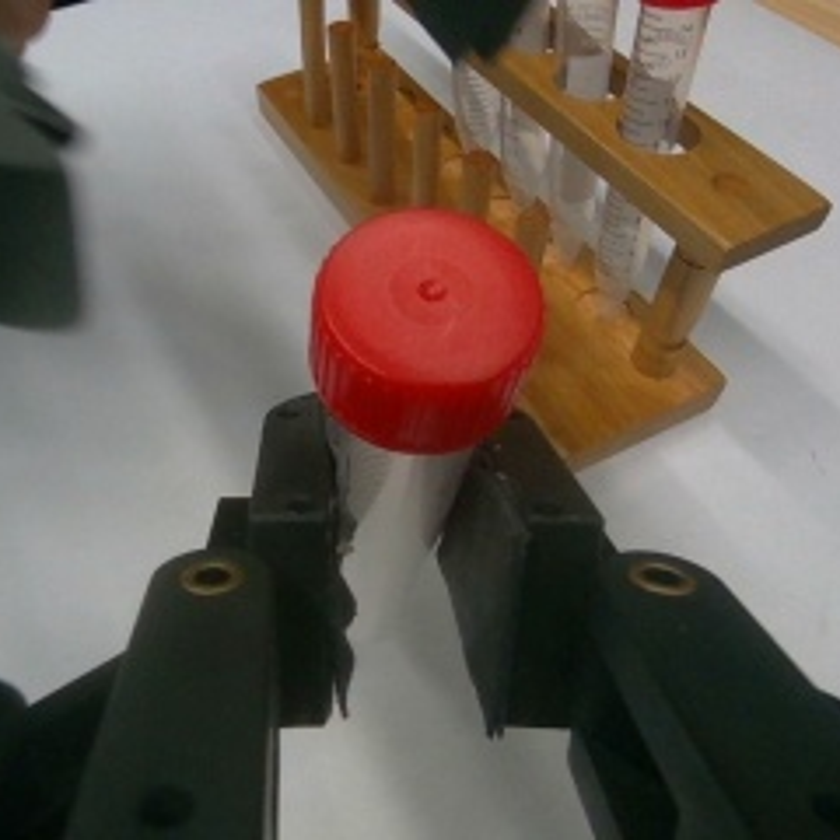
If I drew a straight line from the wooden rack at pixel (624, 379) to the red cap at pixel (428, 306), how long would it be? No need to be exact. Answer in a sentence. Taking depth into account, the wooden rack at pixel (624, 379) and the red cap at pixel (428, 306) are 22 cm apart.
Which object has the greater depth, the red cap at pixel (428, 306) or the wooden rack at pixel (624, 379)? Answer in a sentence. Seen from the camera, of the red cap at pixel (428, 306) and the wooden rack at pixel (624, 379) the further one is the wooden rack.
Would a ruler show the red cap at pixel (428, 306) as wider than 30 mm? no
